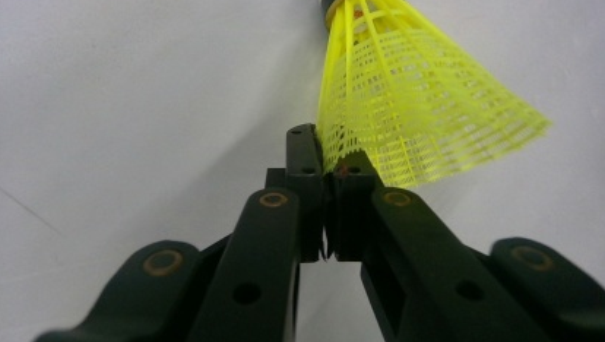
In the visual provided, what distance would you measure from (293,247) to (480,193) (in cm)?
9.8

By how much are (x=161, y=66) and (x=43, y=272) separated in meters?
0.08

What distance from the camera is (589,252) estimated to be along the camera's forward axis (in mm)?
135

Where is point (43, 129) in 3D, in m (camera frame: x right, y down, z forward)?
(-0.085, -0.014, 0.103)

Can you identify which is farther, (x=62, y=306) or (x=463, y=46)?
(x=463, y=46)

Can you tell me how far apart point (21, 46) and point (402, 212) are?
0.13 meters

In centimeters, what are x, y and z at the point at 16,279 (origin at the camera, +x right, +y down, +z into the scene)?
(-9.2, 3.5, 10.1)

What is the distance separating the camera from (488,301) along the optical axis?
0.05 m

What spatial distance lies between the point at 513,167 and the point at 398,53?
0.08 metres

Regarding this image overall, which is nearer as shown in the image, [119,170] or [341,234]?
[341,234]

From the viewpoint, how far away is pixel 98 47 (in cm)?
10.6

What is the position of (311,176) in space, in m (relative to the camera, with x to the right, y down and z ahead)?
(0.002, 0.001, 0.083)

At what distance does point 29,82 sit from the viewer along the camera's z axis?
0.335 ft

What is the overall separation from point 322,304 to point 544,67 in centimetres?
13.3

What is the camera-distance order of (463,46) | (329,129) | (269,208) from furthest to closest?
(463,46) → (329,129) → (269,208)

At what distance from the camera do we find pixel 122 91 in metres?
0.11

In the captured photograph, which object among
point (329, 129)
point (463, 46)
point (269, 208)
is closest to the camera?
point (269, 208)

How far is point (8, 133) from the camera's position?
0.332 ft

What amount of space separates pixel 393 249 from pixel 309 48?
82 millimetres

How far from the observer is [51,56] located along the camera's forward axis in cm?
10.3

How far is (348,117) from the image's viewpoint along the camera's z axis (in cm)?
9.1

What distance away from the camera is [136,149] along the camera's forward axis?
0.11 metres
